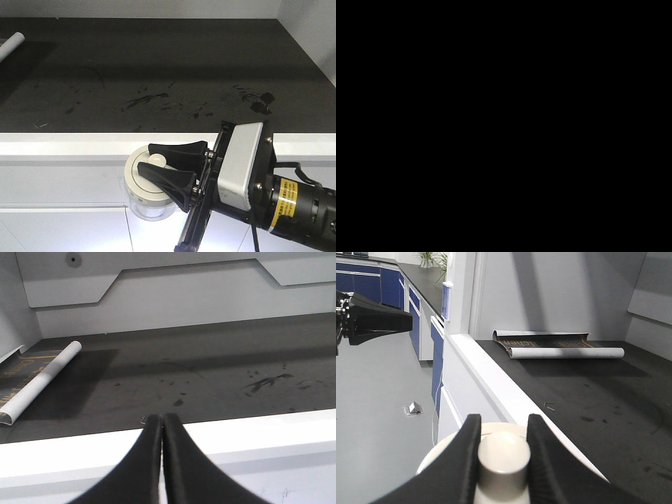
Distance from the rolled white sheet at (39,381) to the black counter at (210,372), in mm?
About 382 mm apart.
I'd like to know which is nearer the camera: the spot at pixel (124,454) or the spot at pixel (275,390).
I'd say the spot at pixel (124,454).
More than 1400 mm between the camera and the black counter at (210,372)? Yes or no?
no
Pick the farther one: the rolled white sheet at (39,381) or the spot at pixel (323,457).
The rolled white sheet at (39,381) sits farther back.
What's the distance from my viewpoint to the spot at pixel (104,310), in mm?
Depth: 1027 mm.
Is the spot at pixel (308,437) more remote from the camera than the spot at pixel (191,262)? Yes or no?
no
